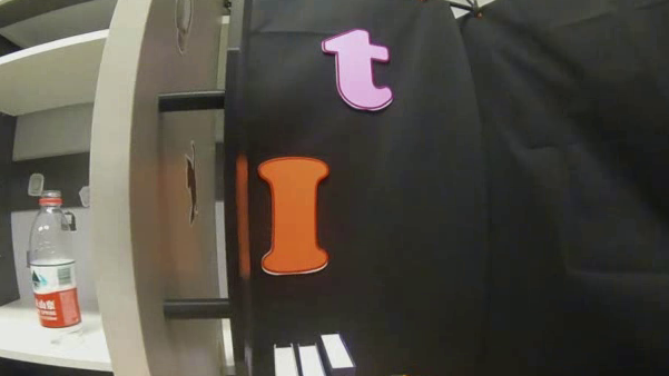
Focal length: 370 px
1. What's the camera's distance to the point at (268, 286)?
83.2 centimeters.
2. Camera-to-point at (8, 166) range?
53.4 centimeters.
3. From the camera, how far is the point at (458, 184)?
100.6 centimeters.
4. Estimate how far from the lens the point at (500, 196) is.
99.2 centimeters.
